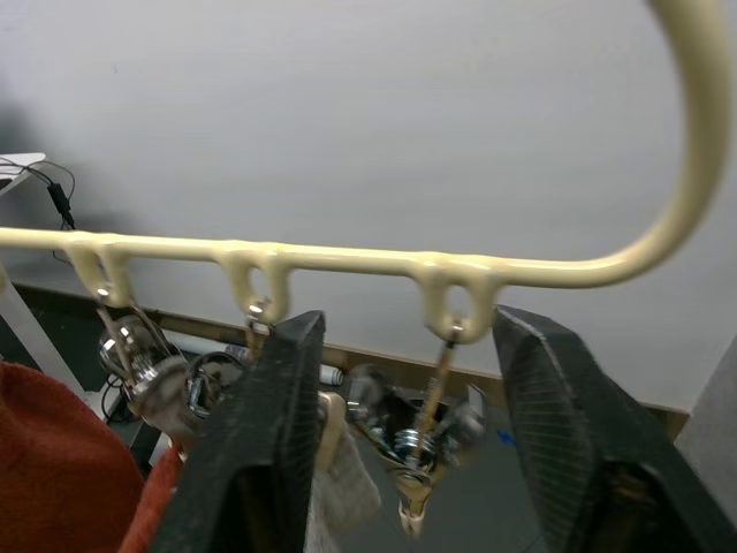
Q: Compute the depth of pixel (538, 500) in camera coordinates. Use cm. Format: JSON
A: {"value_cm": 7.5}
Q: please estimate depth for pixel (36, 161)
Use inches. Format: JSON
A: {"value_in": 34.2}
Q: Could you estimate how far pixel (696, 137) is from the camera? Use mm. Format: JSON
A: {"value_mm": 74}
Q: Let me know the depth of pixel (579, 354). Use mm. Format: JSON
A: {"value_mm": 75}
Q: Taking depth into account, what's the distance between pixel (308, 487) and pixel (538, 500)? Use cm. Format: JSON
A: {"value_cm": 3.8}
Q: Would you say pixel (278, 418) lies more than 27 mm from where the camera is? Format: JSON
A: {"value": true}
